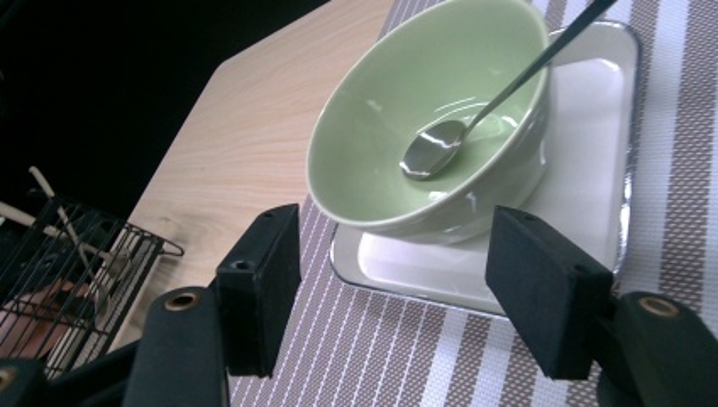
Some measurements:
- I need to know which of the surface at <436, 309> and the bowl wall near <386, 124> is farther from the camera.
[A] the surface at <436, 309>
[B] the bowl wall near <386, 124>
- B
- distance the bowl wall near <386, 124> and the surface at <529, 153>
[A] 103 millimetres
[B] 190 millimetres
- A
- Is the surface at <529, 153> further away from the camera than the surface at <398, 100>?
[A] No
[B] Yes
- A
- Please determine how far apart the surface at <398, 100> and the surface at <251, 185> are.
[A] 223 millimetres
[B] 476 millimetres
- A
